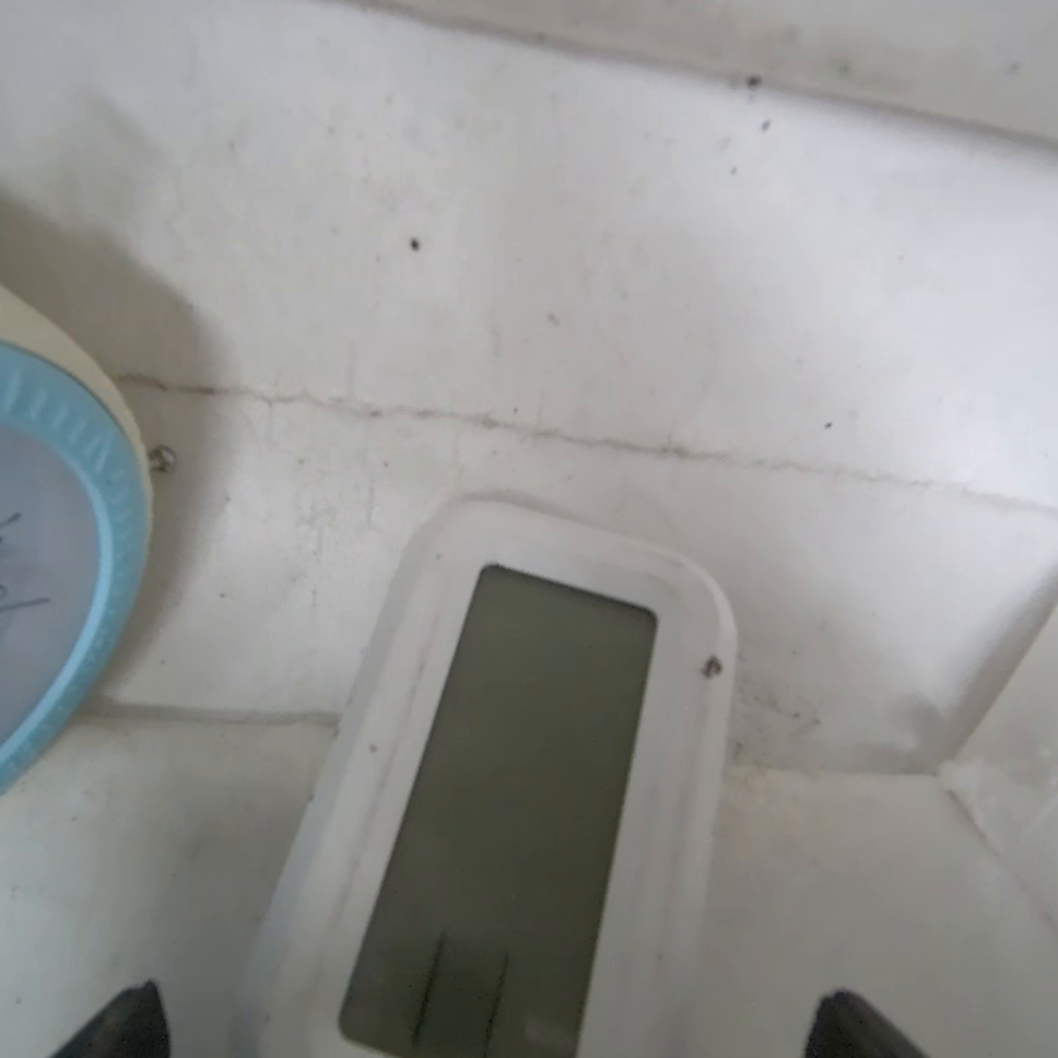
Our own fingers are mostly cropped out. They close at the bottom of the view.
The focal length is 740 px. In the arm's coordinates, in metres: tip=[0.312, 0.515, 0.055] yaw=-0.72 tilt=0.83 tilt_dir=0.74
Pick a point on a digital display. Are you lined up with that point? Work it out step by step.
Digital display: pixel (501, 827)
Going straight down, the gripper lands at: (485, 1022)
Gap right in the picture ≈ 0.001 m
Gap up in the picture ≈ 0.023 m
Picture right, in the arm's axes = (cos(yaw), sin(yaw)) = (cos(-0.72), sin(-0.72)) = (0.752, -0.659)
Picture up, in the arm's axes = (-sin(yaw), cos(yaw)) = (0.659, 0.752)
Move = gap right * picture right + gap up * picture up = 0.001 * (0.752, -0.659) + 0.023 * (0.659, 0.752) = (0.016, 0.017) m
Goal = tip + move = (0.312, 0.515) + (0.016, 0.017) = (0.328, 0.532) m
Distance to move = sqrt(0.016^2 + 0.017^2) = 0.023 m
Lined up (within 0.02 m)? 0.023 >= 0.02, so no
